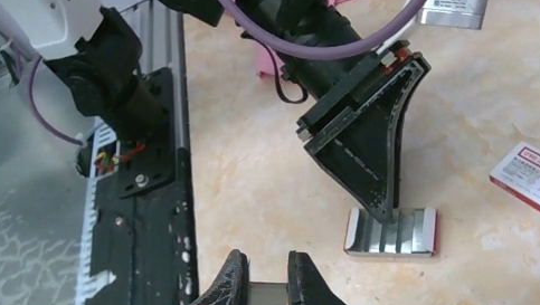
Operator: What distance is point (286, 174) from the camera at in cm? Just the number.
Robot: 47.1
Operator: Along the viewing direction, how far away is point (415, 153) in cm? Just the number.
Robot: 42.6
Operator: Work out how far point (348, 203) is from the camera's viewpoint. Give it in cm. Just the number.
Robot: 42.2
Operator: Say the depth of point (483, 134). Give it in cm. Just the number.
Robot: 41.0
Operator: How much extra depth does point (31, 183) have over point (499, 265) in cm? Just the number.
Robot: 28.6
Operator: Straight-line distance, point (348, 203) to point (499, 265) in cm? Just the number.
Robot: 13.4
Operator: Distance of point (338, 152) from the lens in cm? Just the number.
Robot: 36.1
Operator: Taking depth into account, what's the distance between point (338, 152) and point (31, 183) in cm? Just the number.
Robot: 44.2
